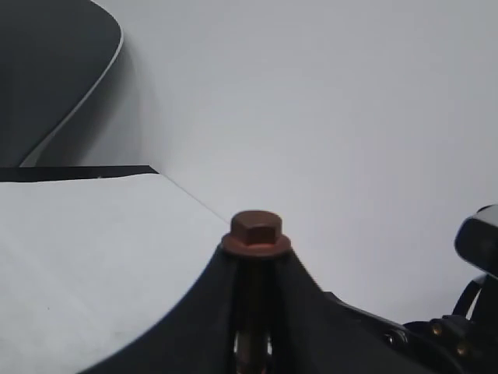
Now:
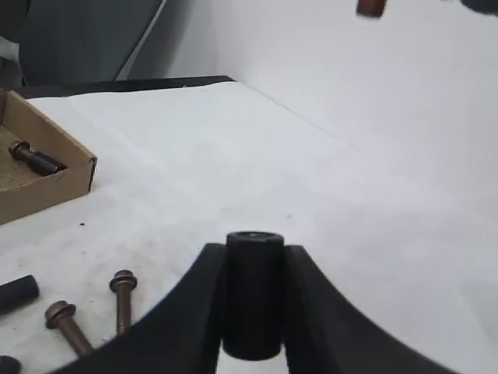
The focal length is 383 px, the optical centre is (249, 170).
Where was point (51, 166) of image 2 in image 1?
out of view
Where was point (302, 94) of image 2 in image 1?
[221, 194]
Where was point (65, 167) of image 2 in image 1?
out of view
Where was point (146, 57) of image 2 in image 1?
[66, 136]
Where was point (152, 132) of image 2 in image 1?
[50, 235]
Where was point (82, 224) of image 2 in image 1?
out of view
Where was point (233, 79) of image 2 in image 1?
[155, 171]
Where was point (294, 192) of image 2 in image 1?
hidden
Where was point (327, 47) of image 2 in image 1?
[248, 154]
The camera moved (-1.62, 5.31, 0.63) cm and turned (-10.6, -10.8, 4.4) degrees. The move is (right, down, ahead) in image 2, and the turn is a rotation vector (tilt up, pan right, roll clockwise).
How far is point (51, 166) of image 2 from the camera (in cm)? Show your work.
Match in image 1: out of view, so can't triangulate
Estimated depth ≈ 37.1 cm
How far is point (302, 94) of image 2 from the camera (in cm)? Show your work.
Match in image 1: (221, 194)
Lens distortion: small
With the camera's turn undone = (221, 194) rotated by (10.6, 10.8, -4.4) degrees = (293, 122)
Shift in y = 122 − 94 = 28 px
Pixels from centre = 122 − 170 = -48 px
Depth = (focal length × move down − pixels from centre × move ahead) ÷ shift = (383 × 5.31 − (-48) × 0.63) ÷ 28 = (2033.73 − (-30.24)) ÷ 28 = 2063.97 ÷ 28 = 73.7 cm
